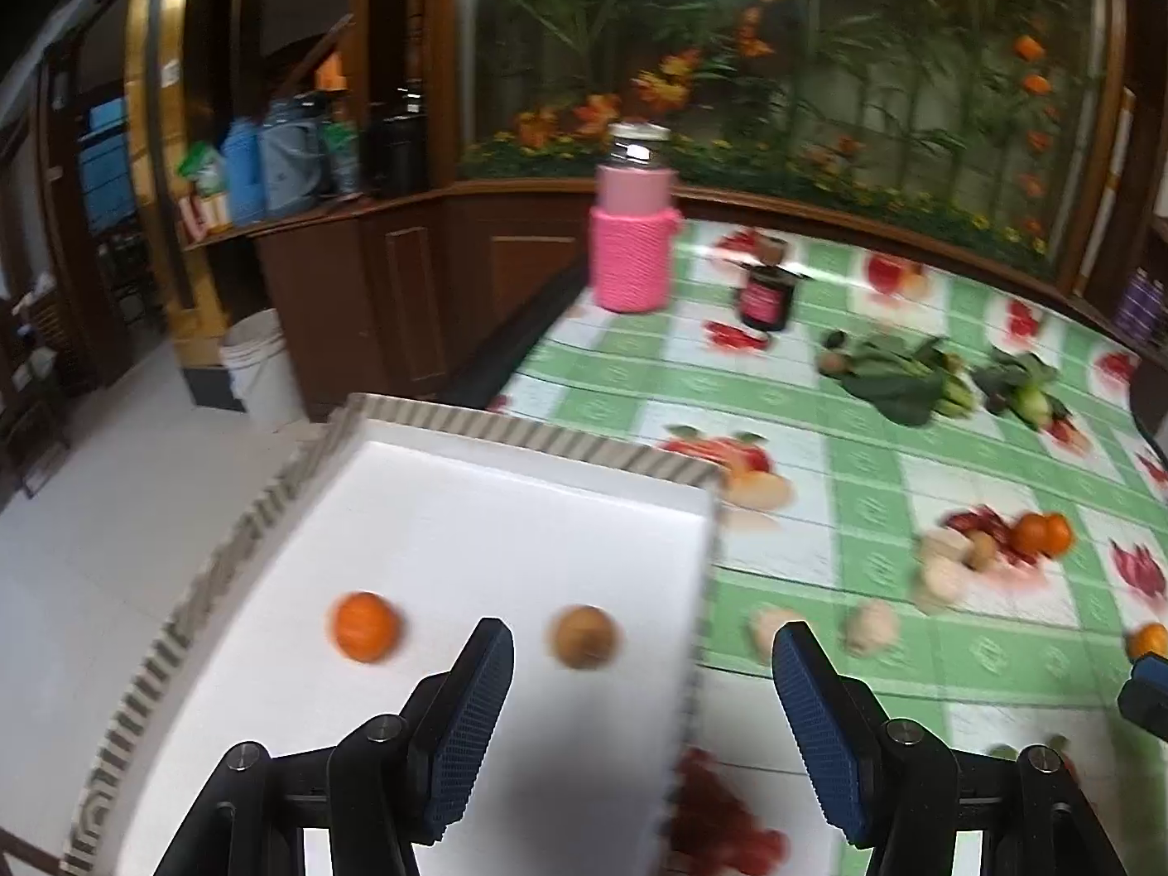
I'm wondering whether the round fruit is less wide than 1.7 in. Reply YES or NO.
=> YES
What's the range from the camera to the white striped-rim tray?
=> 11.0 in
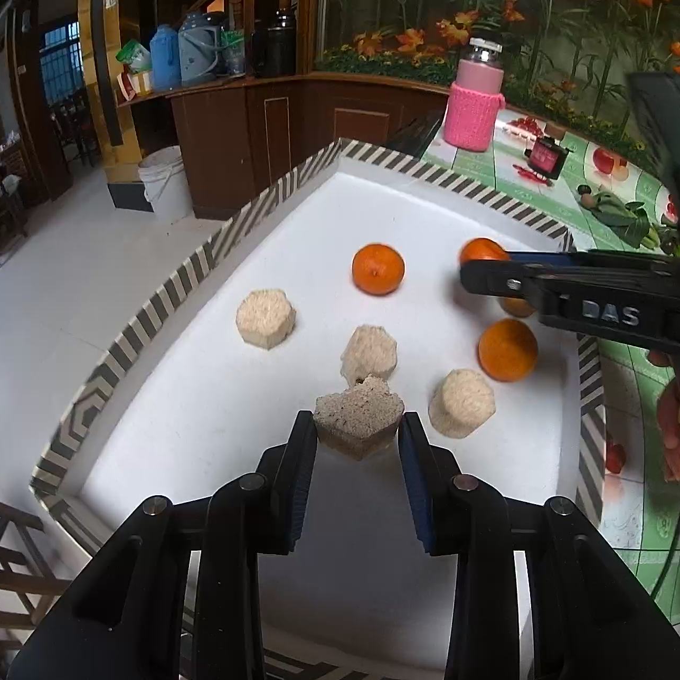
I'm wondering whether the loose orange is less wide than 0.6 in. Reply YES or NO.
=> NO
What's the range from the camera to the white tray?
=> 5.6 in
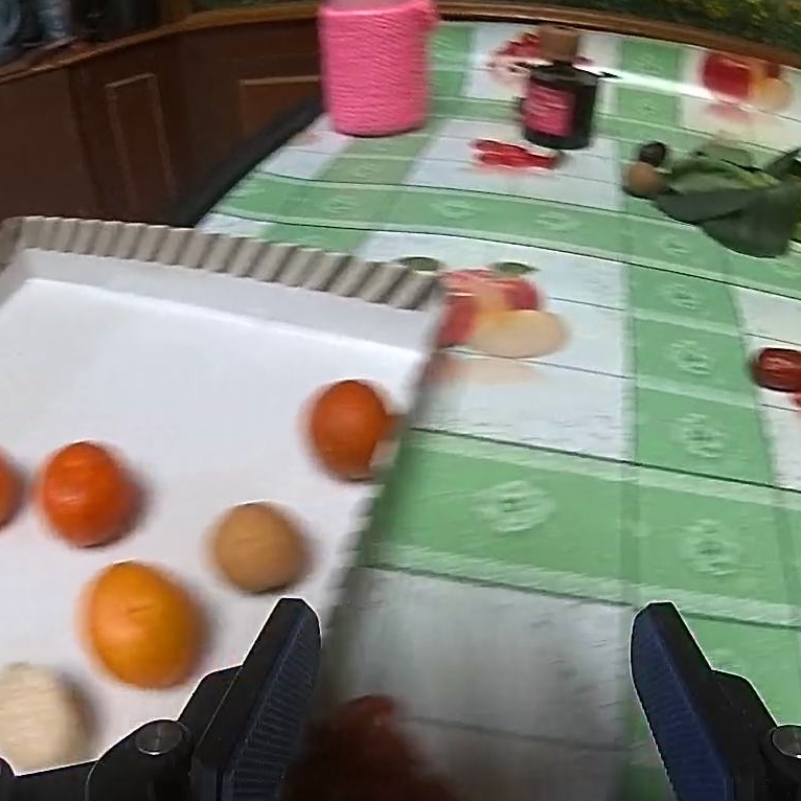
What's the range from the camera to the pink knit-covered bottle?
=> 14.8 in
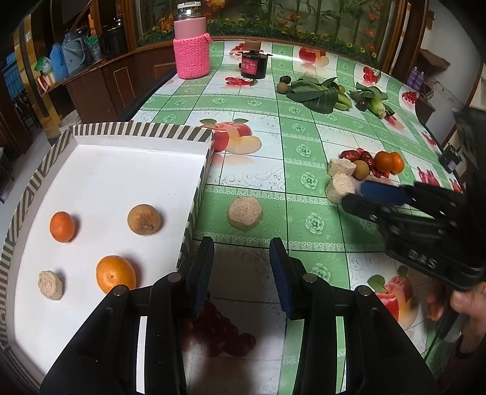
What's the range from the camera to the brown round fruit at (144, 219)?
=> 5.3 in
